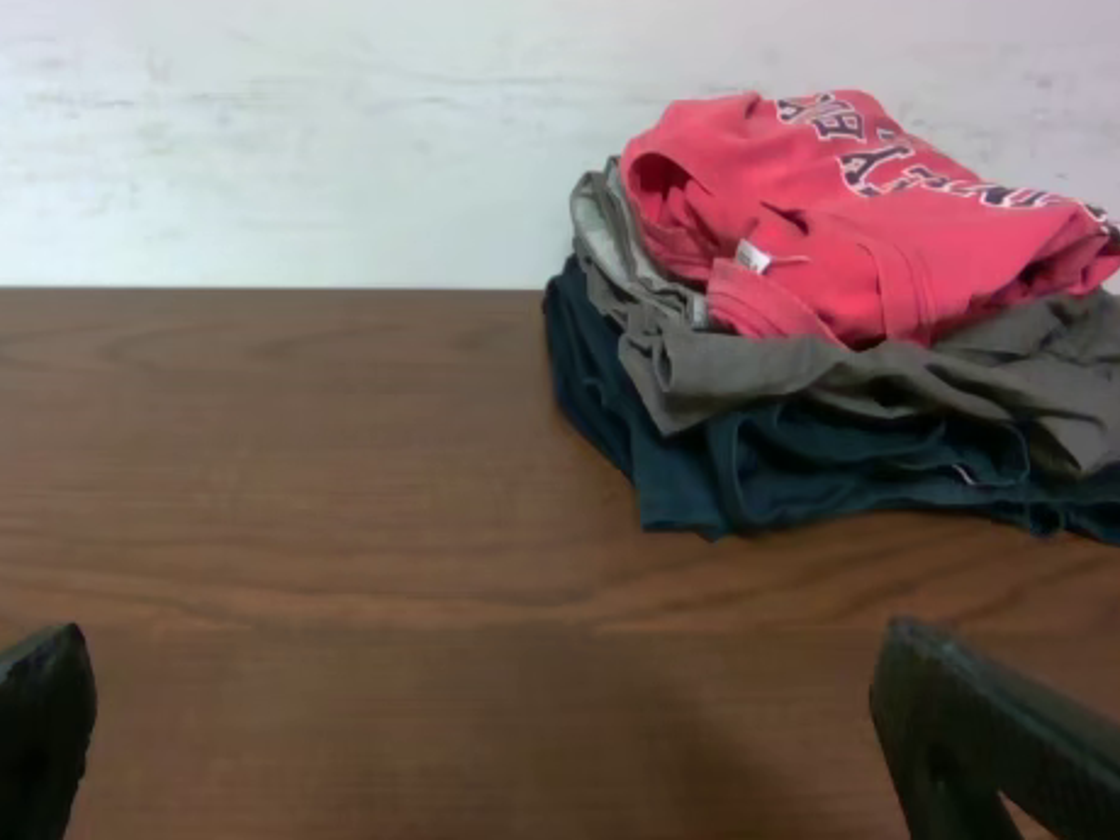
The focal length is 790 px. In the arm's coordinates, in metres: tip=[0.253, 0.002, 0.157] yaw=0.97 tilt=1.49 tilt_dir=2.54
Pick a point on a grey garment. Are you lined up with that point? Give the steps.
Grey garment: pixel (1045, 368)
Going straight down, the gripper lands: below the picture
Gap right in the picture ≈ 0.250 m
Gap up in the picture ≈ 0.247 m
Picture right, in the arm's axes = (cos(yaw), sin(yaw)) = (cos(0.97), sin(0.97)) = (0.565, 0.825)
Picture up, in the arm's axes = (-sin(yaw), cos(yaw)) = (-0.825, 0.565)
Move = gap right * picture right + gap up * picture up = 0.250 * (0.565, 0.825) + 0.247 * (-0.825, 0.565) = (-0.063, 0.346) m
Goal = tip + move = (0.253, 0.002) + (-0.063, 0.346) = (0.190, 0.348) m
Length of the move = sqrt((-0.063)^2 + 0.346^2) = 0.352 m
Lined up (within 0.02 m)? 0.352 >= 0.02, so no
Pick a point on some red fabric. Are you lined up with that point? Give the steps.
Red fabric: pixel (802, 174)
Going straight down, the gripper lands: below the picture
Gap right in the picture ≈ 0.167 m
Gap up in the picture ≈ 0.352 m
Picture right, in the arm's axes = (cos(yaw), sin(yaw)) = (cos(0.97), sin(0.97)) = (0.565, 0.825)
Picture up, in the arm's axes = (-sin(yaw), cos(yaw)) = (-0.825, 0.565)
Move = gap right * picture right + gap up * picture up = 0.167 * (0.565, 0.825) + 0.352 * (-0.825, 0.565) = (-0.196, 0.337) m
Goal = tip + move = (0.253, 0.002) + (-0.196, 0.337) = (0.057, 0.339) m
Length of the move = sqrt((-0.196)^2 + 0.337^2) = 0.390 m
Lined up (within 0.02 m)? 0.390 >= 0.02, so no
